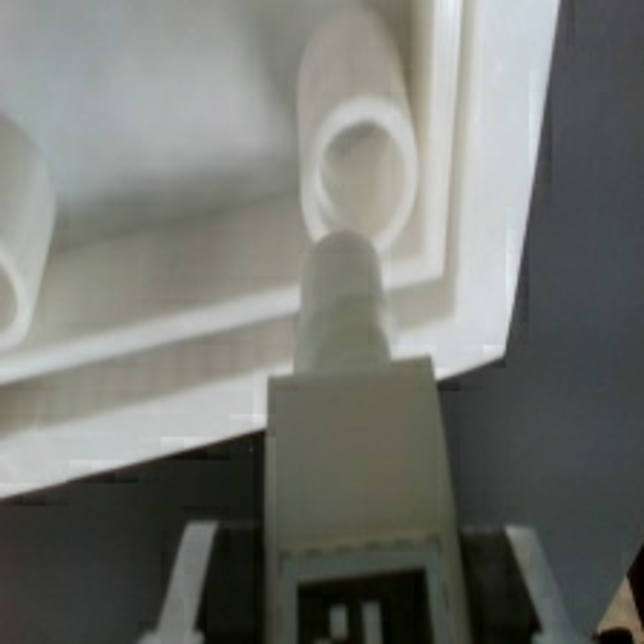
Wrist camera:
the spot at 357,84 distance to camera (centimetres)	12.3
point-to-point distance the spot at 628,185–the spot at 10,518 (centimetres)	31.1
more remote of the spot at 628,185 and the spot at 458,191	spot at 628,185
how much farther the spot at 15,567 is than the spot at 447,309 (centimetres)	11.0
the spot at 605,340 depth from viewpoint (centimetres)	22.0
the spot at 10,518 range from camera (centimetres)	24.6
